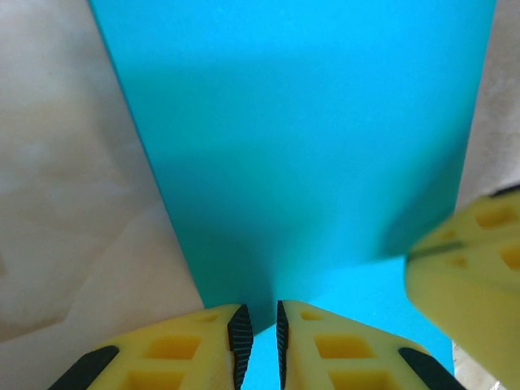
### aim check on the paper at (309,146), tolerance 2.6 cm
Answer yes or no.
No

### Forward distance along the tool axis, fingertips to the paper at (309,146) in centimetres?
About 1.7 cm along the axis.

